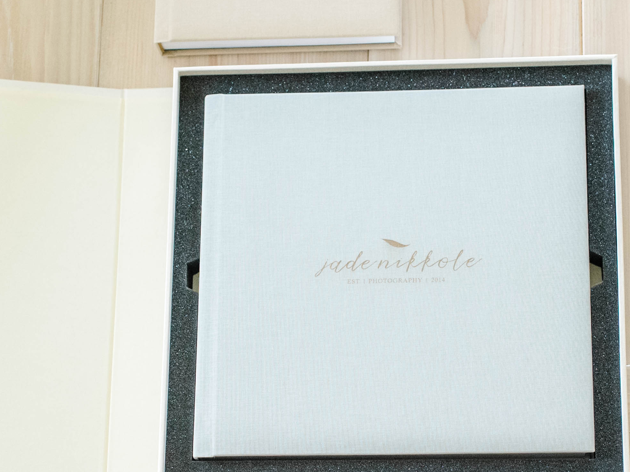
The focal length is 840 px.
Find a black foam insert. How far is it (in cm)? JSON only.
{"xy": [398, 465], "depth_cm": 63.1}
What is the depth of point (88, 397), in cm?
64.5
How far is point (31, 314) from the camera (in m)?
0.651
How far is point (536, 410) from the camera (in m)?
0.614
